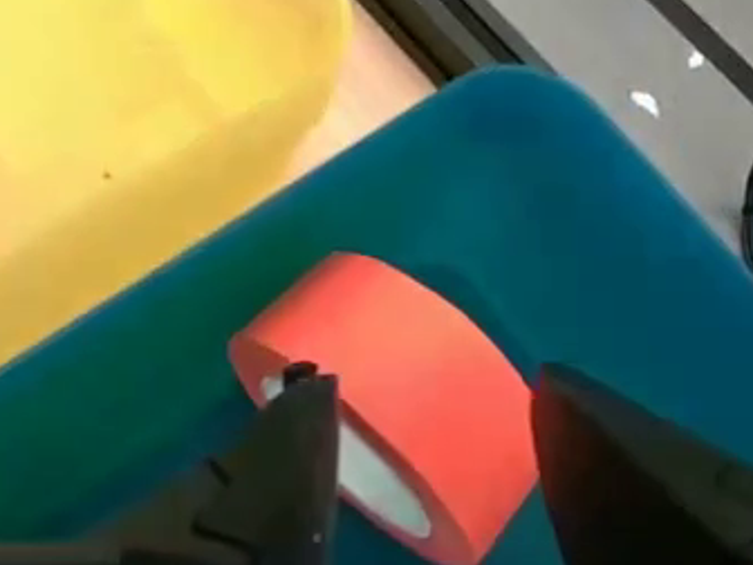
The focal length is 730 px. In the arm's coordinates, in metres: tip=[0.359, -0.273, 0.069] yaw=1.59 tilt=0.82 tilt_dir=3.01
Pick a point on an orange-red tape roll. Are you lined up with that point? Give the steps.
Orange-red tape roll: pixel (395, 388)
Where the gripper would land if lowered straight down: (426, 399)
Offset right in the picture ≈ -0.005 m
Offset up in the picture ≈ 0.001 m
Picture right, in the arm's axes = (cos(yaw), sin(yaw)) = (cos(1.59), sin(1.59)) = (-0.019, 1.000)
Picture up, in the arm's axes = (-sin(yaw), cos(yaw)) = (-1.000, -0.019)
Move = offset right · picture right + offset up · picture up = -0.005 · (-0.019, 1.000) + 0.001 · (-1.000, -0.019) = (-0.001, -0.005) m
Goal = tip + move = (0.359, -0.273) + (-0.001, -0.005) = (0.358, -0.278) m
Distance to move = √((-0.001)² + (-0.005)²) = 0.005 m
Lined up (within 0.02 m)? 0.005 < 0.02, so yes
